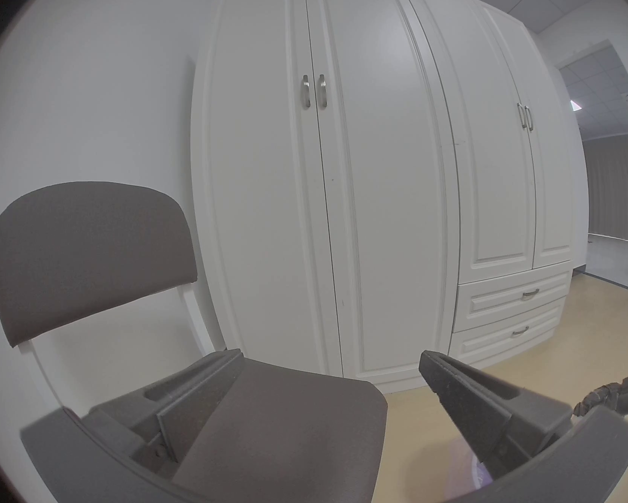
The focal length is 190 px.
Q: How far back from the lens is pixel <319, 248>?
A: around 21 inches
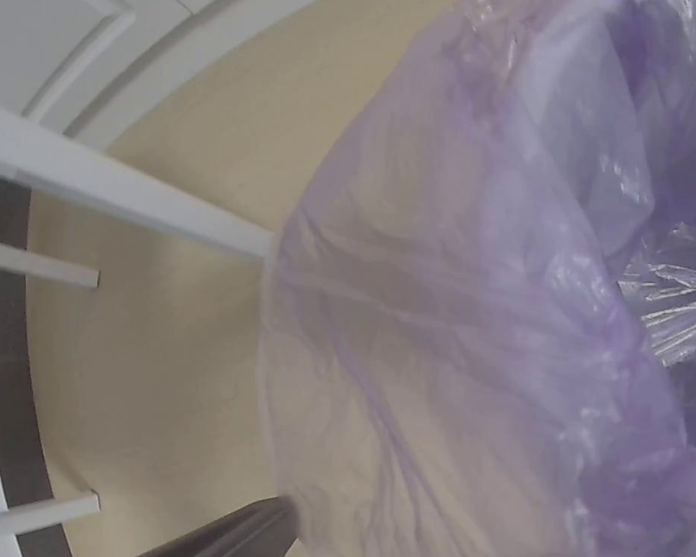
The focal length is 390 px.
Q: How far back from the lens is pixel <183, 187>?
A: around 20 inches
